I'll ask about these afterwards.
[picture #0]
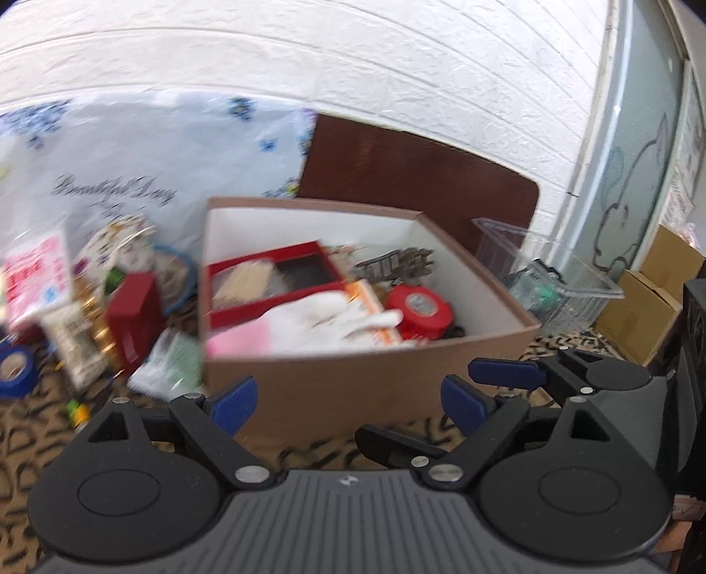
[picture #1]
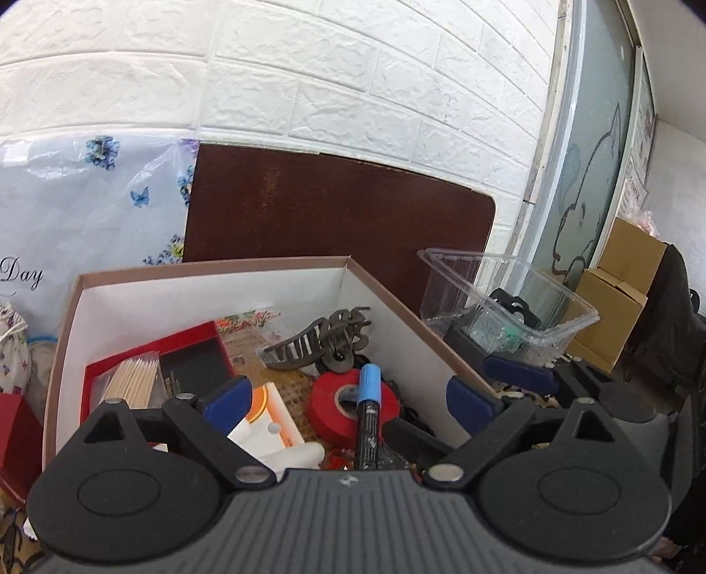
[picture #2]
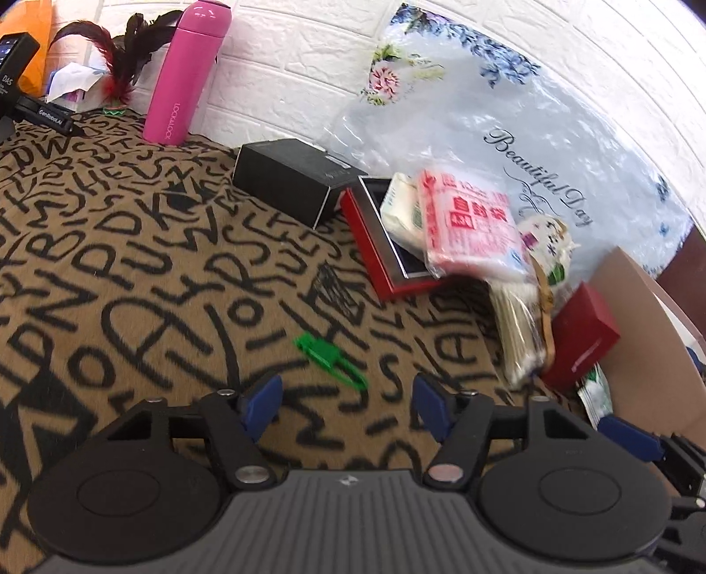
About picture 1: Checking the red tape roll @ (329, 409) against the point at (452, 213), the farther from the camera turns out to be the point at (452, 213).
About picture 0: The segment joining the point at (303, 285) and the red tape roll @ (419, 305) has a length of 0.124m.
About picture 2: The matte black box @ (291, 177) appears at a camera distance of 0.268m.
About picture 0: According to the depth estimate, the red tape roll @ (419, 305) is 0.344m from the camera.
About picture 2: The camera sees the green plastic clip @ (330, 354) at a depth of 0.182m.
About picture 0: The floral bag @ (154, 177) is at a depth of 0.320m.
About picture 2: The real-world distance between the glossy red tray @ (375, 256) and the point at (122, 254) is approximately 0.179m.
